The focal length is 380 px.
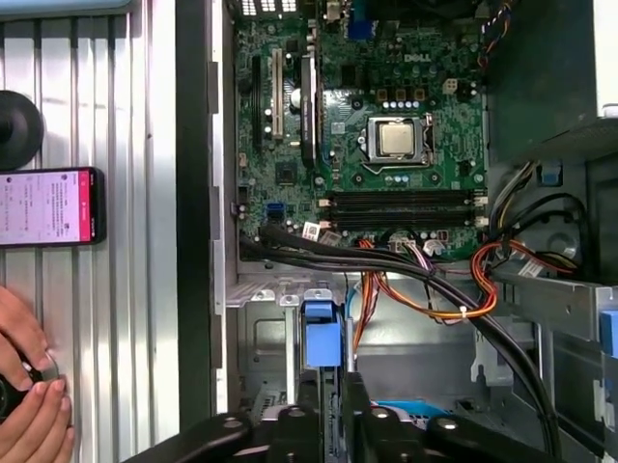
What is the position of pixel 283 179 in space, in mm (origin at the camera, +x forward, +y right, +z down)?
(375, -26, -55)

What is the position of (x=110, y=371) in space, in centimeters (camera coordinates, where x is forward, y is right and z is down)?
(39.5, -20.8, 14.2)

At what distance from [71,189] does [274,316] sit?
24.2 centimetres

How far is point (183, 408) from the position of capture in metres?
0.218

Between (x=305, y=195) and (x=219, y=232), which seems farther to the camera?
(x=305, y=195)

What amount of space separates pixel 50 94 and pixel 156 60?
0.118m

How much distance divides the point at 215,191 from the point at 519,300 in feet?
0.853

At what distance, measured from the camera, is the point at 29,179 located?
1.266ft

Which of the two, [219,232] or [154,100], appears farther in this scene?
[154,100]

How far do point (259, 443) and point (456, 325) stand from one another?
1.083 feet

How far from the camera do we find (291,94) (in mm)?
372

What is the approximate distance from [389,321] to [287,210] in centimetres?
15.3

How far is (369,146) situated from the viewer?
0.371 metres

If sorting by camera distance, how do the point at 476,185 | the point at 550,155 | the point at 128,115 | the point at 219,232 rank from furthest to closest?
the point at 128,115 > the point at 476,185 > the point at 550,155 > the point at 219,232

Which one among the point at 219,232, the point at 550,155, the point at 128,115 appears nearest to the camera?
the point at 219,232

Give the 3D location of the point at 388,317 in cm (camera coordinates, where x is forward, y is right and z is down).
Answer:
(38.9, 8.1, 8.3)

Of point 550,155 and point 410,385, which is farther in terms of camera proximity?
point 410,385

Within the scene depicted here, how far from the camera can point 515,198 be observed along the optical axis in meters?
0.378

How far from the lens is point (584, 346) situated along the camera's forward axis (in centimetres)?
23.9

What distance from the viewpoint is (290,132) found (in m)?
0.375

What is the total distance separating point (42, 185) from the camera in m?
0.385

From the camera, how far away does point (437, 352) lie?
0.387 metres

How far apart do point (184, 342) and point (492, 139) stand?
33.7 centimetres
